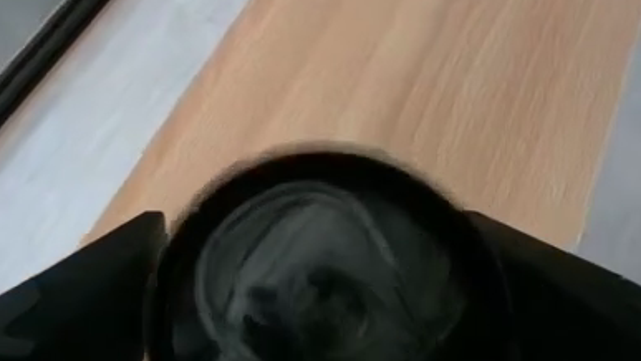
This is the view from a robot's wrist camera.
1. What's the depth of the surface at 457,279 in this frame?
0.087 m
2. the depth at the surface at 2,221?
0.367 m
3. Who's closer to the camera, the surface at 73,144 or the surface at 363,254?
The surface at 363,254
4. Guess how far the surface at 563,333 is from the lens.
0.079 m
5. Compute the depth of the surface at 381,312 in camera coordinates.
0.084 m
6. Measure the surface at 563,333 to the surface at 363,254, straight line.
0.029 m
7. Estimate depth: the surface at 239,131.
0.255 m
